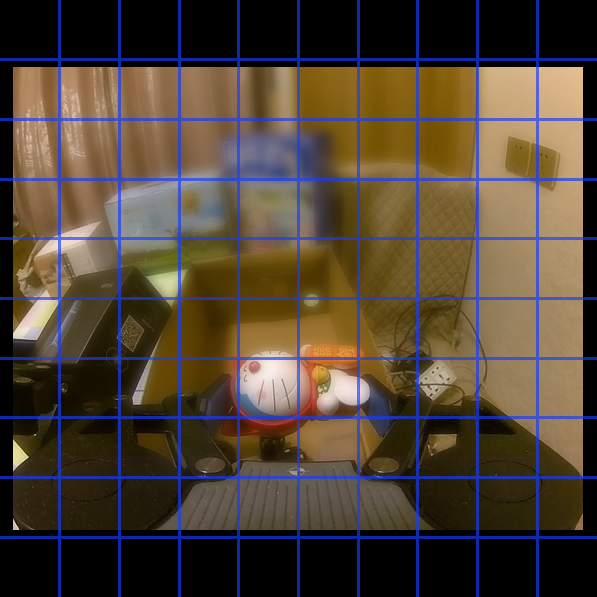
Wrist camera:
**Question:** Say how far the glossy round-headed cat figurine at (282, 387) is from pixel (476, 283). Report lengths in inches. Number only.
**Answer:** 32.7

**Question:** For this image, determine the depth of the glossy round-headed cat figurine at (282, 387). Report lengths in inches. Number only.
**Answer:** 4.5

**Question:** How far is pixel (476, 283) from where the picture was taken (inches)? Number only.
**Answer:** 29.6

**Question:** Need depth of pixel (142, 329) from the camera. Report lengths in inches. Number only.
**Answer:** 6.2

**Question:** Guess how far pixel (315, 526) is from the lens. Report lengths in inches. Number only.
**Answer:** 1.5

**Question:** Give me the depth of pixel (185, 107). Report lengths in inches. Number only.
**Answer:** 45.7

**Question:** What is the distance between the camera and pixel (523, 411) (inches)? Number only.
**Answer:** 21.6

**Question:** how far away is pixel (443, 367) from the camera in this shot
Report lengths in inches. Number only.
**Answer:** 26.3

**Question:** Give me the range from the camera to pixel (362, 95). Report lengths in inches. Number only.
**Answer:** 21.9

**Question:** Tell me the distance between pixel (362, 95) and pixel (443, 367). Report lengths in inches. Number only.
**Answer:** 27.0

